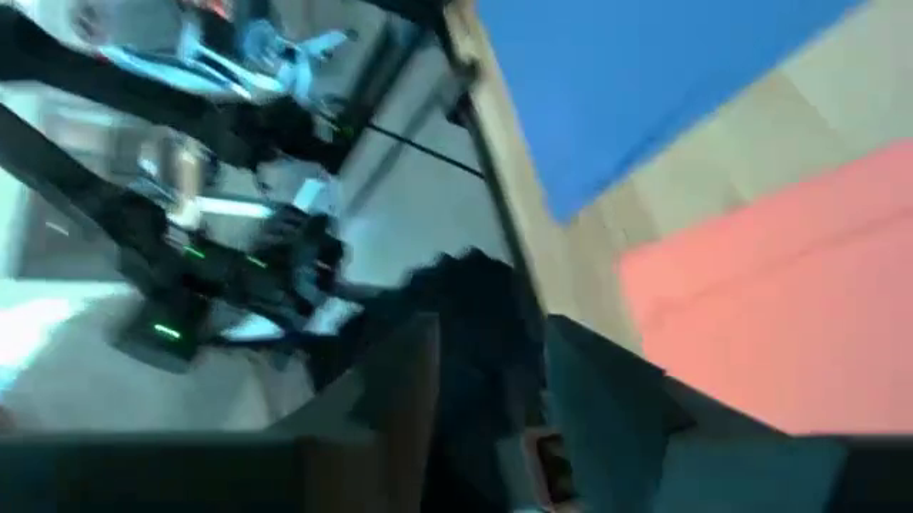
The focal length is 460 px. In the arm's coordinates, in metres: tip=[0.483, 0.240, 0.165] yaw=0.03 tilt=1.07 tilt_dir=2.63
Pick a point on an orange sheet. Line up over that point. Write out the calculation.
Orange sheet: at (772, 292)
Going straight down, the gripper lands at: (802, 326)
Error right in the image ≈ -0.011 m
Error up in the image ≈ 0.014 m
Image right, in the arm's axes = (cos(yaw), sin(yaw)) = (cos(0.03), sin(0.03)) = (1.000, 0.030)
Image up, in the arm's axes = (-sin(yaw), cos(yaw)) = (-0.030, 1.000)
Move = error right × image right + error up × image up = -0.011 × (1.000, 0.030) + 0.014 × (-0.030, 1.000) = (-0.011, 0.014) m
New position = tip + move = (0.483, 0.240) + (-0.011, 0.014) = (0.472, 0.254) m
Distance to move = √((-0.011)² + 0.014²) = 0.018 m
Lined up before the move (within 0.02 m)? 0.018 < 0.02, so yes
